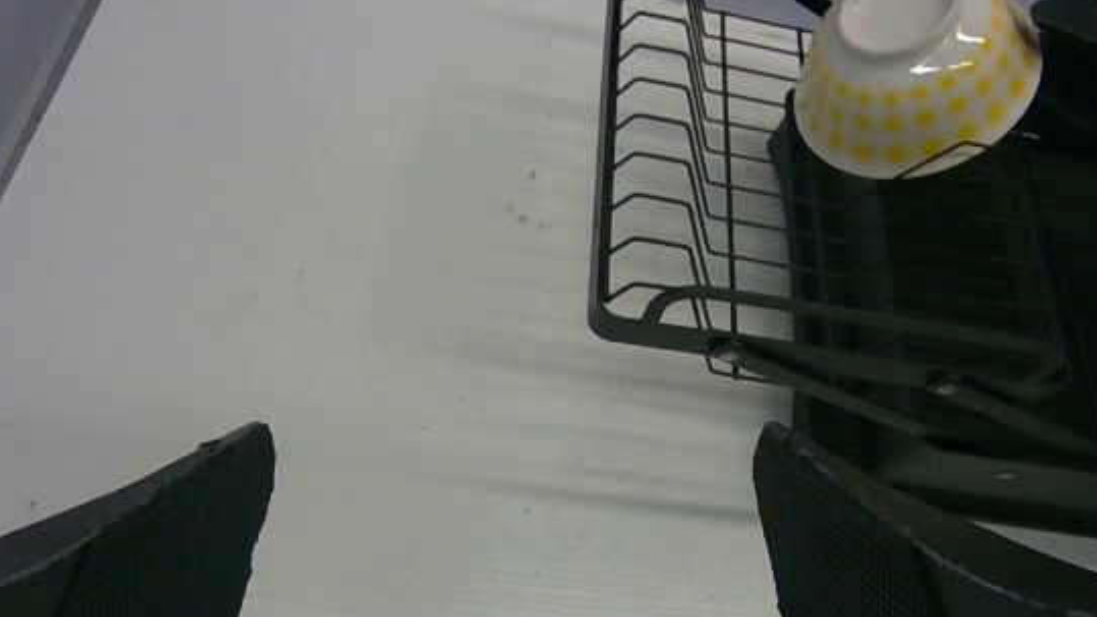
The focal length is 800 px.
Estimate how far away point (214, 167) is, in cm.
49.8
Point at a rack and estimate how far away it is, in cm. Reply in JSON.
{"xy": [945, 351], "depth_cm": 33.6}
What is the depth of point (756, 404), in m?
0.489
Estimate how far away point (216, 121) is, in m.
0.514
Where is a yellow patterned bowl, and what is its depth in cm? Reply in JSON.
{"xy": [922, 68], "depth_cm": 37.3}
